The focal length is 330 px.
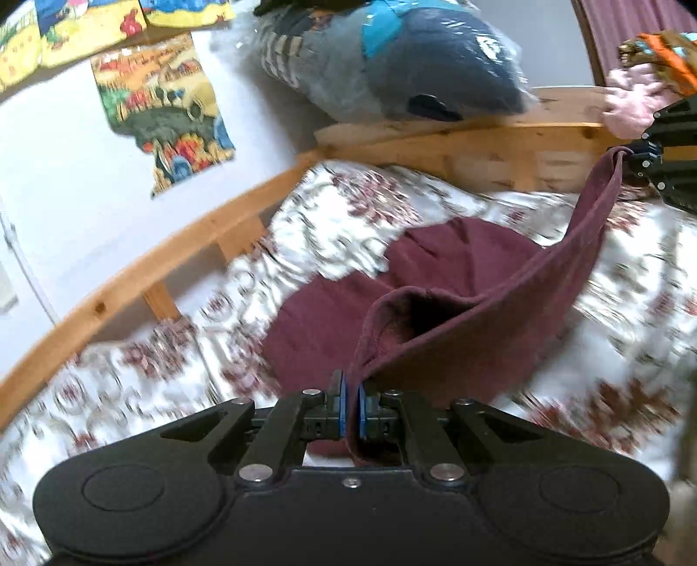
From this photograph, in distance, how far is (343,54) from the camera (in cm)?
51.8

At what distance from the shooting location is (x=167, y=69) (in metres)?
0.508

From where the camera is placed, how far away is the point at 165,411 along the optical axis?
1.335 feet

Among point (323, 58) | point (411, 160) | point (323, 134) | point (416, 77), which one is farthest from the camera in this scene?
point (323, 134)

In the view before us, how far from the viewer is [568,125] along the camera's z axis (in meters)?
0.433

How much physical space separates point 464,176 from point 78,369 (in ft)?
2.750

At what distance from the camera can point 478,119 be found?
1.776ft

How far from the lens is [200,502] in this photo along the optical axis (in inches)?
1.86

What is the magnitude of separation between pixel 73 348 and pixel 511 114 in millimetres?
872

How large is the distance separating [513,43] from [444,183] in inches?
13.19

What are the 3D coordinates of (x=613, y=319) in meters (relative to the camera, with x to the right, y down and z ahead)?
(0.318, 0.022, 0.307)

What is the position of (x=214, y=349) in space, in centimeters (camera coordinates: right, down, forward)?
(-21.3, 7.5, 47.5)

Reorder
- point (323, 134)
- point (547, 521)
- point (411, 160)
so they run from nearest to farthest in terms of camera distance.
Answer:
point (547, 521)
point (411, 160)
point (323, 134)

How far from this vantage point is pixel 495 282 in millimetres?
419

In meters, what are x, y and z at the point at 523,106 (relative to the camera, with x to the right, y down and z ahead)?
(0.290, -0.329, 0.428)

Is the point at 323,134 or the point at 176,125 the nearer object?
the point at 176,125

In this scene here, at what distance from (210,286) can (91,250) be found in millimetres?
271

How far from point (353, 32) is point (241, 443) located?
69.3 centimetres

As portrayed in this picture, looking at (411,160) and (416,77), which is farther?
(411,160)

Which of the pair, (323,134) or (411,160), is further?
(323,134)

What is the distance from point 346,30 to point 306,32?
95 mm

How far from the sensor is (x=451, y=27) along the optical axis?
40.5 centimetres

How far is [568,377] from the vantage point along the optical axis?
0.901ft
